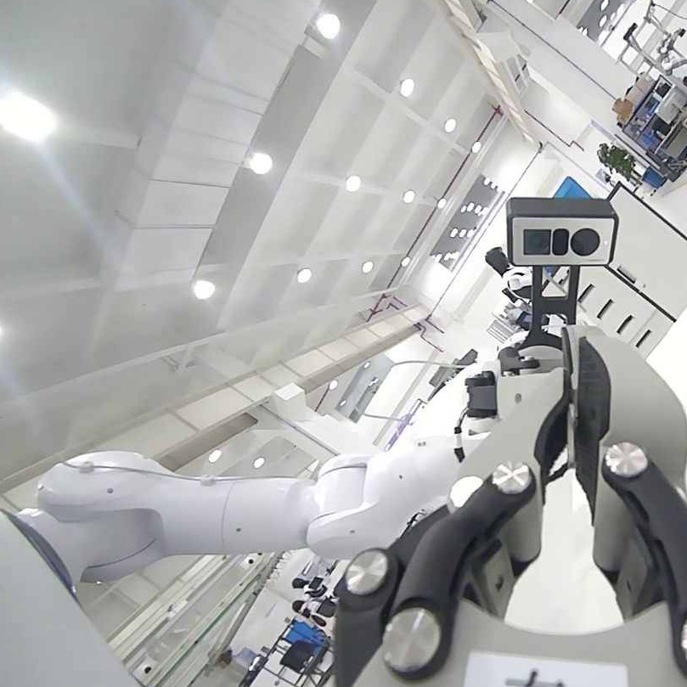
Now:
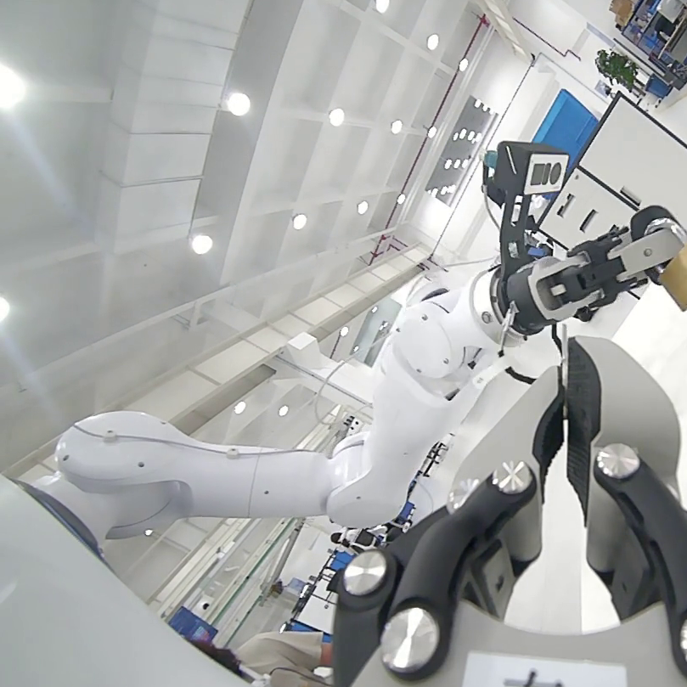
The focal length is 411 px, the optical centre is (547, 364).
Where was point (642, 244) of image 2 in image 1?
moved
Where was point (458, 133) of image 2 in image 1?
[466, 206]
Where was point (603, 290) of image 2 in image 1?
moved
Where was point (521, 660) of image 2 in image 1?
on the gripper
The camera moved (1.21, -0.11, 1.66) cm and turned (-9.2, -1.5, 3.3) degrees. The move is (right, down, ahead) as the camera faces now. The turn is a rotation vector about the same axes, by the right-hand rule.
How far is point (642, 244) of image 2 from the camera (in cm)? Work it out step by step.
Same point in image 1: it moved, so can't triangulate
Depth ≈ 28.9 cm
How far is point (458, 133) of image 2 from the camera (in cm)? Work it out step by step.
Same point in image 1: (466, 206)
Lens distortion: small
Without the rotation = (466, 206) rotated by (9.2, 1.5, -3.3) degrees = (460, 131)
Disparity in x = 460 - 458 = 2 px, too small to triangulate
Depth ≈ 519.3 cm
